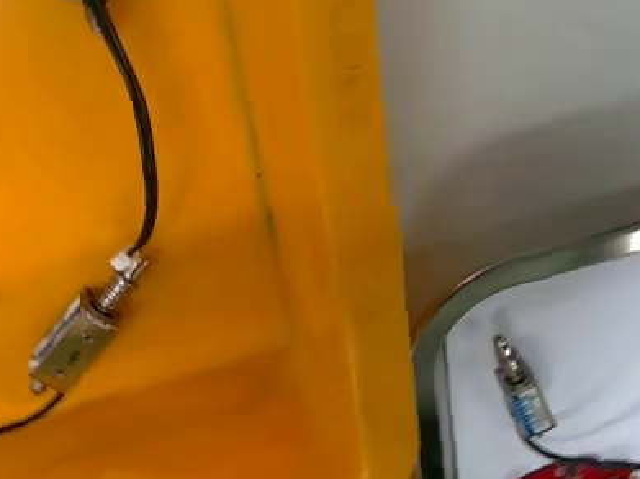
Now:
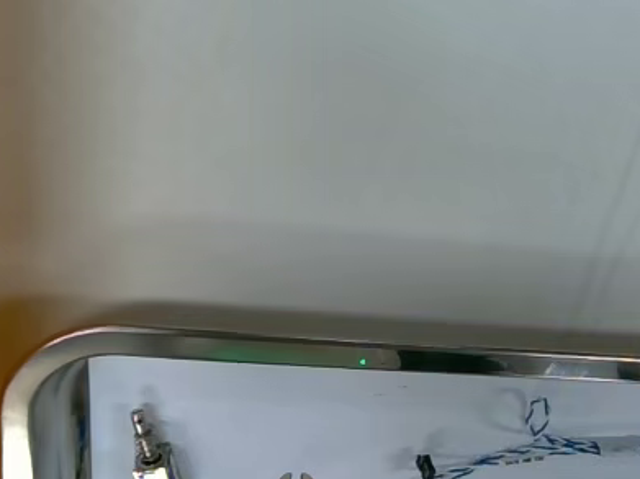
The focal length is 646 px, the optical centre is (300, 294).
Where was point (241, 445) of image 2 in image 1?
[588, 339]
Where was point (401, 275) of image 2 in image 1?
out of view
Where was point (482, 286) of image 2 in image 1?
out of view
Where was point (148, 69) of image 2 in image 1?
out of view
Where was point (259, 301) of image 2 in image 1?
[595, 192]
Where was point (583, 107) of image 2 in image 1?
out of view
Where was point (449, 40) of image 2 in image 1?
out of view
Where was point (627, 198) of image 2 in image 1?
out of view
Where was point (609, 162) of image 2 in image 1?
out of view
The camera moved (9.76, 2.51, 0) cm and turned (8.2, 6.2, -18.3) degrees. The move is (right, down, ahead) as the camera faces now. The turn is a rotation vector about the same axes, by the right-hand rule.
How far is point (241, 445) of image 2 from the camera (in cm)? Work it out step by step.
Match in image 1: (588, 339)
Lens distortion: small
Without the rotation = (588, 339) rotated by (-8.2, -6.2, 18.3) degrees = (473, 506)
Parallax in x = 473 - 241 = 232 px
Pixels from centre = 473 - 300 = 173 px
Depth = (focal length × move right - pixels from centre × move ahead) / parallax = (646 × 9.76 - 173 × 0) / 232 = (6304.96 - 0) / 232 = 6304.96 / 232 = 27.2 cm
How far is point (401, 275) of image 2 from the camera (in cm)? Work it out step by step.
Match in image 1: out of view, so can't triangulate
Depth by eye ≈ 24.6 cm
